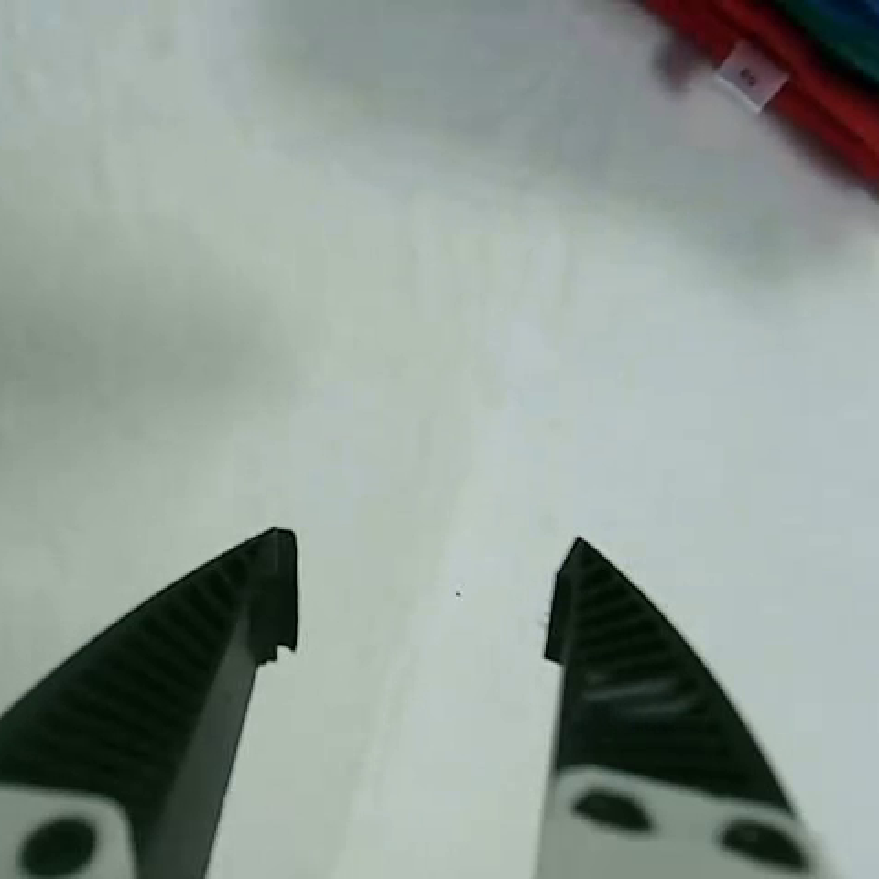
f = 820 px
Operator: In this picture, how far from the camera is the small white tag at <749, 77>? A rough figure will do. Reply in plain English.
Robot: In this image, the depth of the small white tag at <749, 77> is roughly 19 cm.
